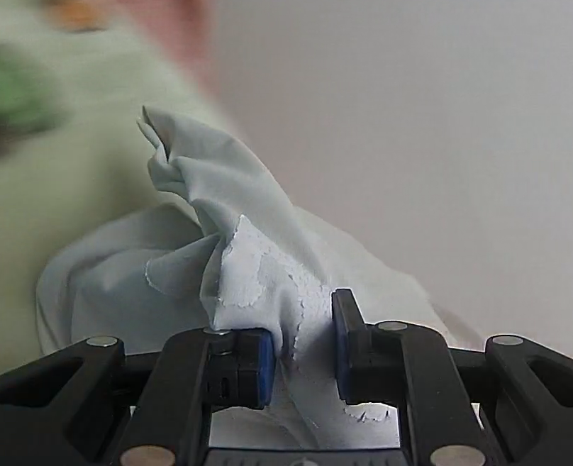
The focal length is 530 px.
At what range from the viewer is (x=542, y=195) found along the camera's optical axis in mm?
570

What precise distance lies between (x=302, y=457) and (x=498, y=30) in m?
0.745

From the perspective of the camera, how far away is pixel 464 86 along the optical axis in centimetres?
67.2

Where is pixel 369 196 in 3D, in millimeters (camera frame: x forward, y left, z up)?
(691, -109, 47)

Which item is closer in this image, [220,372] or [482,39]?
[220,372]

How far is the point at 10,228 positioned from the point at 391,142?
0.537 m

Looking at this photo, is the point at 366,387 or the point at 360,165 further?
the point at 360,165

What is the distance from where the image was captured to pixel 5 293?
270 millimetres

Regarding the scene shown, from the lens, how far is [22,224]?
0.902 feet

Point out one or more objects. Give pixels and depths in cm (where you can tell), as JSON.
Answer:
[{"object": "pale grey-white garment", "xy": [223, 252]}, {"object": "white wall", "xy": [442, 4], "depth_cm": 73.5}]

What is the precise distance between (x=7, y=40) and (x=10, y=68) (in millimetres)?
24

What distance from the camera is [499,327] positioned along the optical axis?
54.9cm

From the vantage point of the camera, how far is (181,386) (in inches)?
3.24

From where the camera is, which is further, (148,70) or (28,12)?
(148,70)

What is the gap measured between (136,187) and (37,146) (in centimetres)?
6.6

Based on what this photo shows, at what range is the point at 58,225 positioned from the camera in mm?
286

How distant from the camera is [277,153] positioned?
0.799 m

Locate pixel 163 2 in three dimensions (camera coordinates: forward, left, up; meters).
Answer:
(0.654, 0.169, 0.308)
